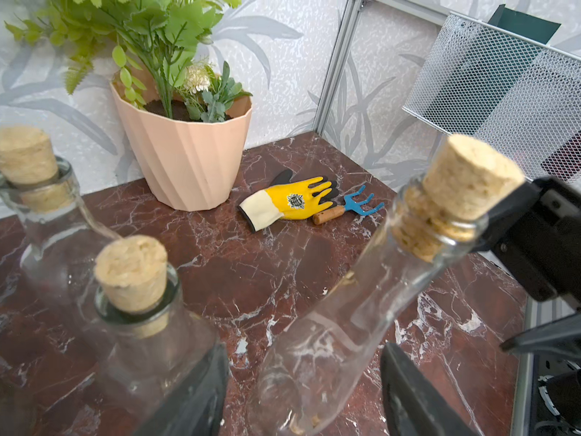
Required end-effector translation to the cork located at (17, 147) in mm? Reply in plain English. 127 mm to the left, 65 mm up and 48 mm forward to reach the cork located at (17, 147).
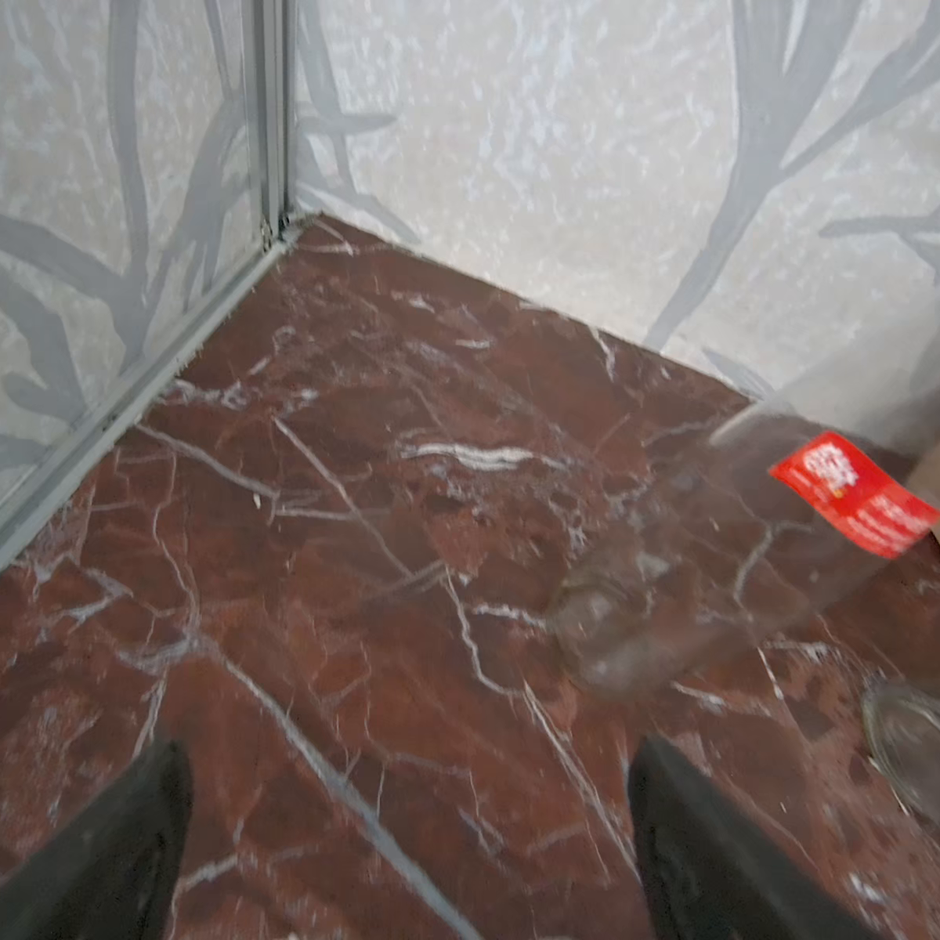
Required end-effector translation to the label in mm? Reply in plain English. 126 mm to the right, 16 mm up and 78 mm forward to reach the label.
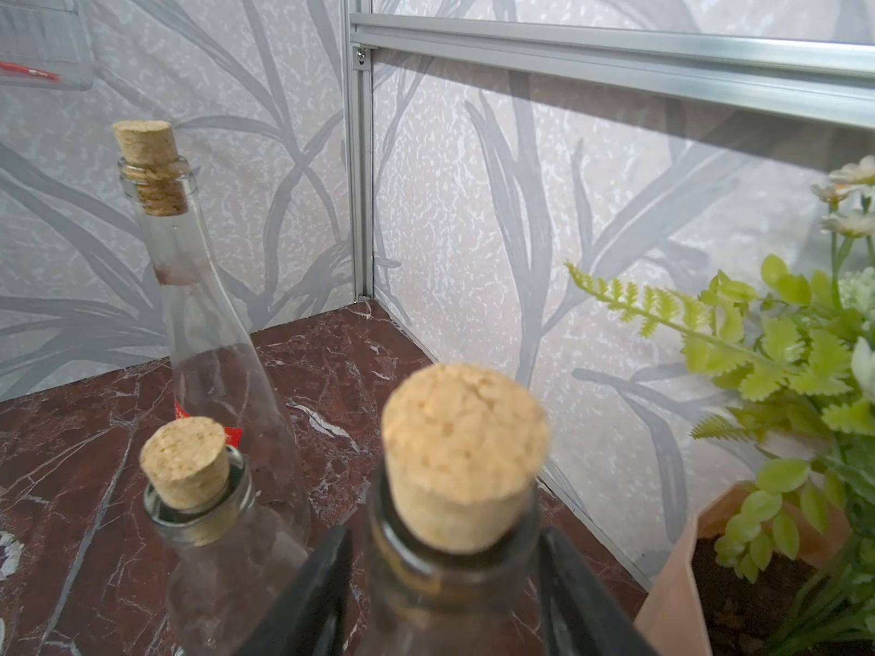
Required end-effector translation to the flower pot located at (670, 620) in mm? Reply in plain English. 118 mm to the right, 124 mm down and 47 mm forward to reach the flower pot.
